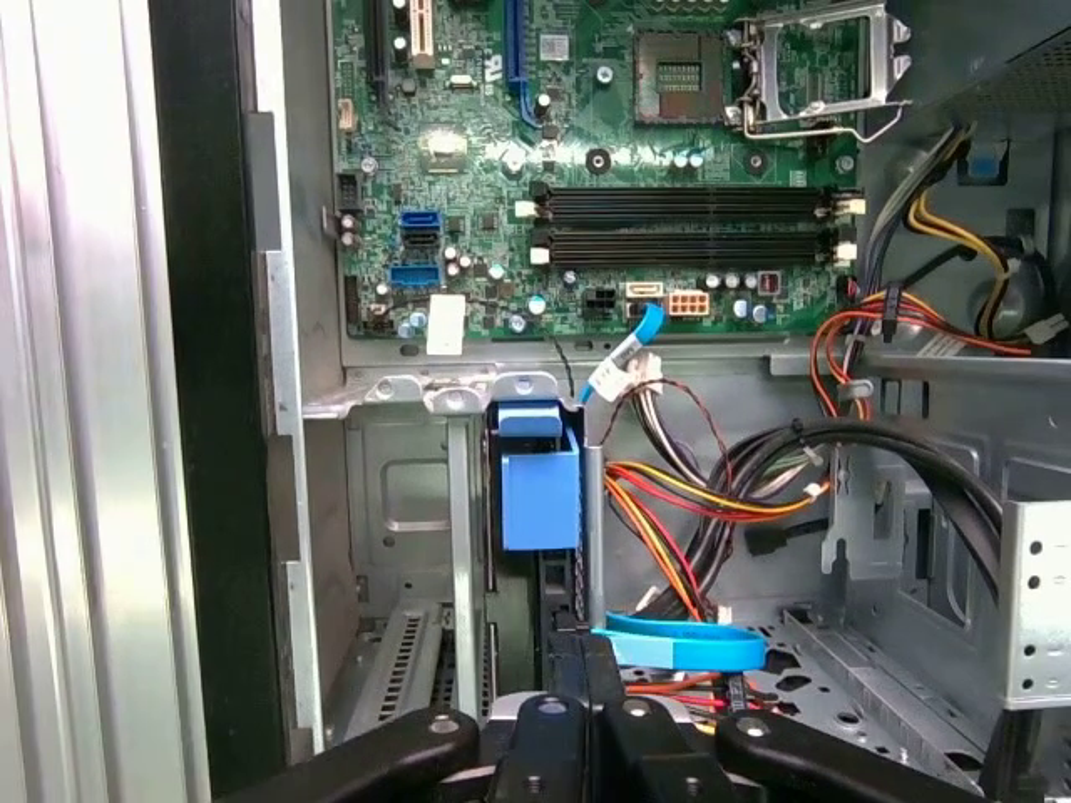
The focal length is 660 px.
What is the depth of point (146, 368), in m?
0.326
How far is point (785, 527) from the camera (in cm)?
34.7
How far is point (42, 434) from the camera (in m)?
0.325
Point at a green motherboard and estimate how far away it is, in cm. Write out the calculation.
Pixel: (544, 159)
Endpoints: (335, 169), (854, 169)
Size in the image = 854 − 335 = 519 px
Physical size ≈ 24.6 cm
Depth = focal length × physical size ÷ size in the image = 660 × 24.6 ÷ 519 = 31.3 cm
